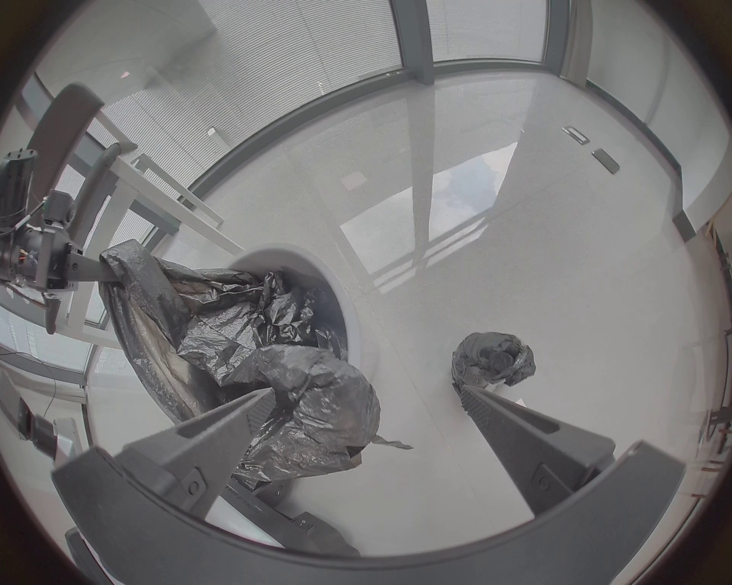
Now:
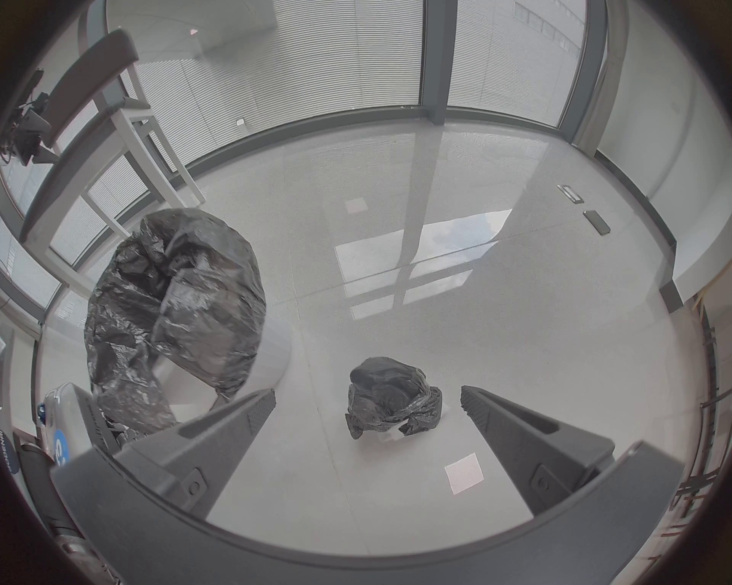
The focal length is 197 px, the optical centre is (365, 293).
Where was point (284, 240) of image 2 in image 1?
[329, 240]
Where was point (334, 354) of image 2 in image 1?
[416, 336]
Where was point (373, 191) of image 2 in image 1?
[397, 171]
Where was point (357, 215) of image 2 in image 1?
[392, 200]
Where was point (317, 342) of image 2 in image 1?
[398, 328]
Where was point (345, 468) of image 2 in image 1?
[448, 428]
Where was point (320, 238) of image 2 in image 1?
[365, 231]
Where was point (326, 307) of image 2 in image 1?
[396, 295]
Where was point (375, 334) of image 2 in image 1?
[447, 310]
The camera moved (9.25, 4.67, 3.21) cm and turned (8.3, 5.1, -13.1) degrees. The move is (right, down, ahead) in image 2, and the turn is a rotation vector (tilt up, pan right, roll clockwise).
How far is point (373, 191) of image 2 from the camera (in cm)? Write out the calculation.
Match in image 1: (397, 171)
Lens distortion: too large to triangulate
Depth by eye ≈ 53.3 cm
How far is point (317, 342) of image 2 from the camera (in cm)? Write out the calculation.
Match in image 1: (398, 328)
Lens distortion: small
With the camera's turn undone = (398, 328) rotated by (-8.3, -5.1, 13.1) degrees = (369, 363)
Shift in x = 369 - 317 = 52 px
Pixels from centre = 369 - 365 = 4 px
Depth = (focal length * move right - pixels from centre * move ahead) / shift = (197 * 9.25 - 4 * 3.21) / 52 = (1822.25 - 12.84) / 52 = 1809.41 / 52 = 34.8 cm
